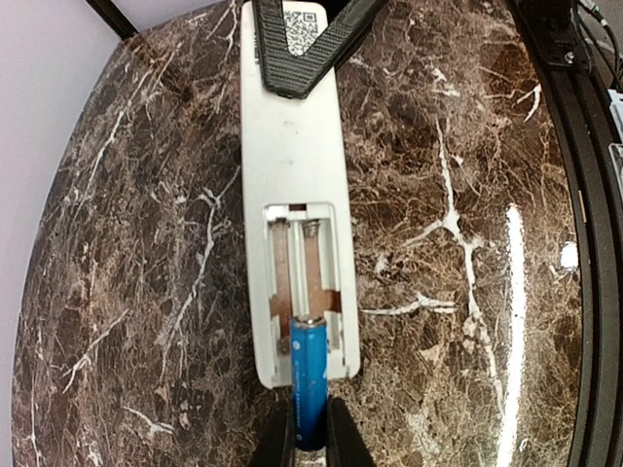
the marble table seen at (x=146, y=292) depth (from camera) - 12.5 inches.
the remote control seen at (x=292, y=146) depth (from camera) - 4.3 inches.
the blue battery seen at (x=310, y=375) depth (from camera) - 3.3 inches.
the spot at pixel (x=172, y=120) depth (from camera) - 15.4 inches.
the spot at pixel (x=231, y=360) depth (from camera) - 10.5 inches.
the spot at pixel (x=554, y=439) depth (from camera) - 6.6 inches.
